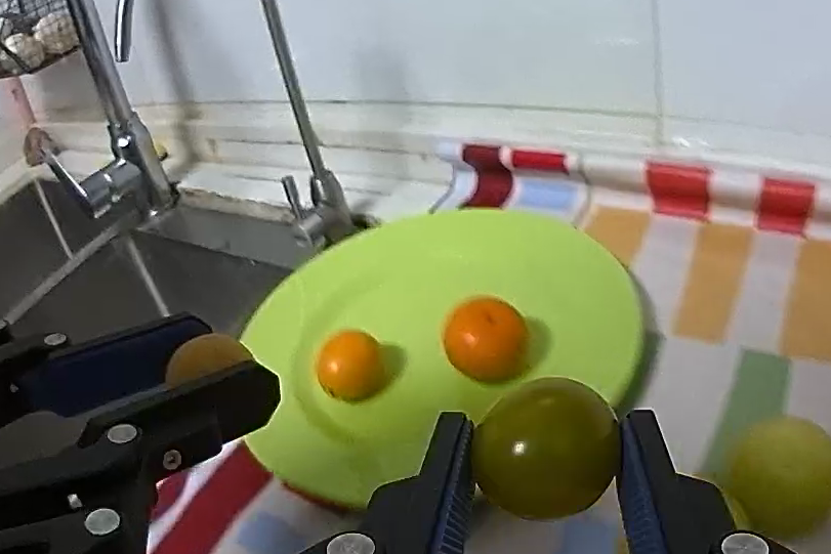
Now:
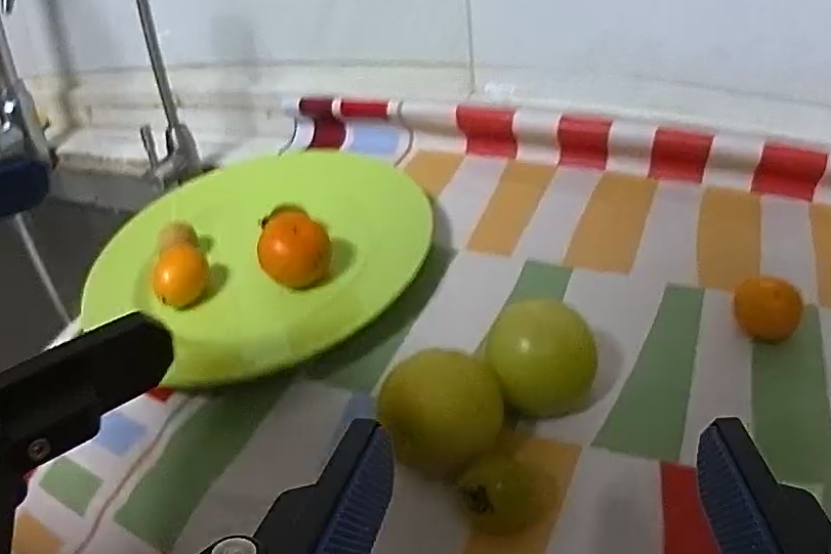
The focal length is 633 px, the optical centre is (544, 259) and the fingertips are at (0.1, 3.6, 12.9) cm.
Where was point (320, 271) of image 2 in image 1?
[516, 363]
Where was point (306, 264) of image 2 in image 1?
[503, 357]
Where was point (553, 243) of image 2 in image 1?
[765, 326]
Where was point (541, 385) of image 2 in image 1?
[789, 512]
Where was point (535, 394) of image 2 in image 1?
[781, 521]
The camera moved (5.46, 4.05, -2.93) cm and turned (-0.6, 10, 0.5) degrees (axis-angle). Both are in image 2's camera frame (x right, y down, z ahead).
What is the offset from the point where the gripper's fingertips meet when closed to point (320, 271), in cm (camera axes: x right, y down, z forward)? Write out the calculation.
Same point in image 1: (516, 363)
Lens distortion: small
Corrected for the turn = (516, 363) rotated by (0.6, -10, -0.5) degrees = (404, 359)
Shift in y = 359 − 271 = 88 px
Pixels from centre = 359 − 259 = 100 px
Depth = (focal length × move down − pixels from centre × move ahead) ÷ shift = (633 × 4.05 − 100 × (-2.93)) ÷ 88 = (2563.65 − (-293)) ÷ 88 = 2856.65 ÷ 88 = 32.5 cm
Right of the camera ≈ -12.0 cm
Down from the camera ≈ 0.6 cm
From the fingertips = (right, down, depth) − fingertips = (-12.0, 0.6, 32.5) − (0.1, 3.6, 12.9) = (-12.1, -3.0, 19.6) cm
Between the fingers? no
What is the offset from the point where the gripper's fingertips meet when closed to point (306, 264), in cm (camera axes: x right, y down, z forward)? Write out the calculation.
Same point in image 1: (503, 357)
Lens distortion: small
Corrected for the turn = (503, 357) rotated by (0.6, -10, -0.5) degrees = (391, 354)
Shift in y = 354 − 264 = 90 px
Pixels from centre = 354 − 259 = 95 px
Depth = (focal length × move down − pixels from centre × move ahead) ÷ shift = (633 × 4.05 − 95 × (-2.93)) ÷ 90 = (2563.65 − (-278.35)) ÷ 90 = 2842 ÷ 90 = 31.6 cm
Right of the camera ≈ -12.5 cm
Down from the camera ≈ 0.3 cm
From the fingertips = (right, down, depth) − fingertips = (-12.5, 0.3, 31.6) − (0.1, 3.6, 12.9) = (-12.6, -3.3, 18.7) cm
Between the fingers? no
